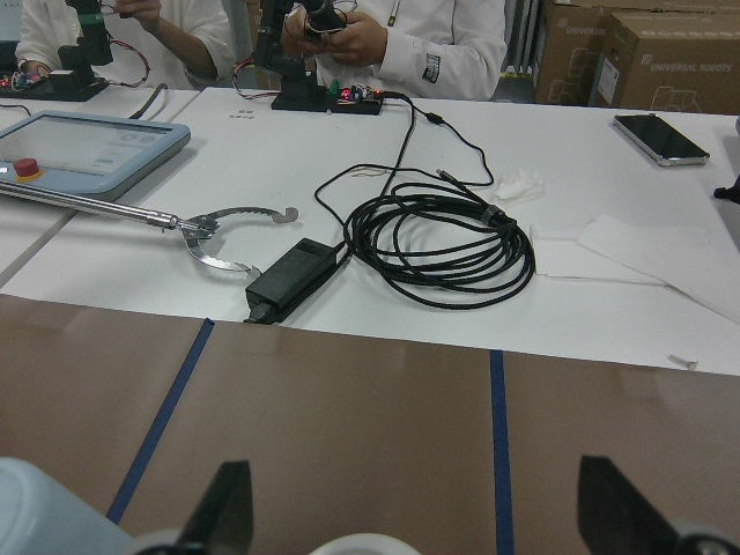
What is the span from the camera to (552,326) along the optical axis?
55.6cm

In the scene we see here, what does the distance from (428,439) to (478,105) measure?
0.757 meters

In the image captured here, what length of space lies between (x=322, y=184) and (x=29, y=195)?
37.9cm

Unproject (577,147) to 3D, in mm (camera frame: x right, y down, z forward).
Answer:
(325, -206, 852)

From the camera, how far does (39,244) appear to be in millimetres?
670

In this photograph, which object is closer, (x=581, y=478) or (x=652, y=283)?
(x=581, y=478)

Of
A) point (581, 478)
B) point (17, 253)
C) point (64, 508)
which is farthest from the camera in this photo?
point (17, 253)

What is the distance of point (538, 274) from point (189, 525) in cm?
55.7

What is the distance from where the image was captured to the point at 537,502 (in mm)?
334

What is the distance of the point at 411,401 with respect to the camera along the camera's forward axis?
0.392 m

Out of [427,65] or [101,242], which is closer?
[101,242]

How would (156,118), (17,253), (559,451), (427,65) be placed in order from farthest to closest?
(427,65), (156,118), (17,253), (559,451)

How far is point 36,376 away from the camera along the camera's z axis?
0.412 metres

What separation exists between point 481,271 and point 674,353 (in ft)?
0.686

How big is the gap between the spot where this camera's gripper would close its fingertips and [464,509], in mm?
197

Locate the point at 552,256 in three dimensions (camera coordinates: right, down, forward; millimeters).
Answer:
(215, -26, 643)

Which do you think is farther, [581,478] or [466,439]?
[466,439]

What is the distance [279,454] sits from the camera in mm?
360

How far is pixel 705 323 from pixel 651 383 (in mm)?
207

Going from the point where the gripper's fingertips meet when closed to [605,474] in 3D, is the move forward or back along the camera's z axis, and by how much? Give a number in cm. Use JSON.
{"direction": "back", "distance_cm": 2.9}

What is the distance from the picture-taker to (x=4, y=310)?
1.528 ft

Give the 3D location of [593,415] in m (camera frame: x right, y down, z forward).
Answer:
(0.157, 0.098, 0.382)

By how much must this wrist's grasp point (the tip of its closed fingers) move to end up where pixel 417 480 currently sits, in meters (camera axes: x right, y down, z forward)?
(0.018, 0.073, 0.186)

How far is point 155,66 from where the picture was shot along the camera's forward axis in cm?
129.9

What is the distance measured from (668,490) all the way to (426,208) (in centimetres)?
45.2

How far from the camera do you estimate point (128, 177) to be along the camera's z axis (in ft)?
2.398

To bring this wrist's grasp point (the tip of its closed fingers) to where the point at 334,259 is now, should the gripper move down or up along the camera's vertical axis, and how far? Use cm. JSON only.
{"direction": "up", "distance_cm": 7.8}
